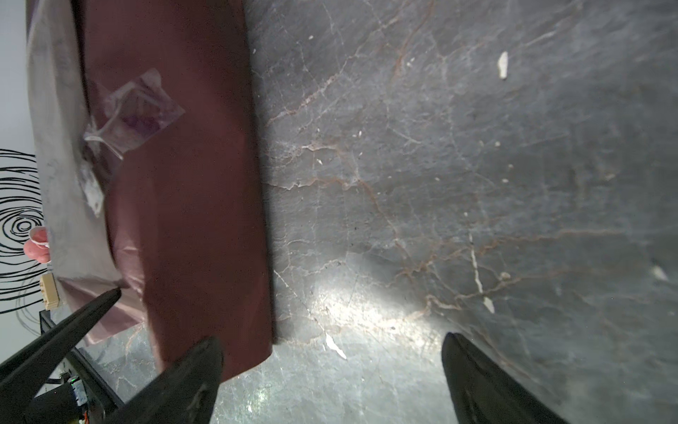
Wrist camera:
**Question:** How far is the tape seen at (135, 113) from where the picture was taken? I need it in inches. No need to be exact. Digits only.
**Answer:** 4

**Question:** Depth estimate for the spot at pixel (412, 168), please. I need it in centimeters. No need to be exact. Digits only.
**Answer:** 11

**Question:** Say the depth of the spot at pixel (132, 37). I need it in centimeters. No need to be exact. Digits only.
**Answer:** 10

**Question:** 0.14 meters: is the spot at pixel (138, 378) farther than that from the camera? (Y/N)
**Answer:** Y.

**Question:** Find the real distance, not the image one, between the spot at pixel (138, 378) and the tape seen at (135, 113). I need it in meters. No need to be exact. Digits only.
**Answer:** 0.33

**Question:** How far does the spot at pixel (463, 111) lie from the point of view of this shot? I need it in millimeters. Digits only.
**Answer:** 100

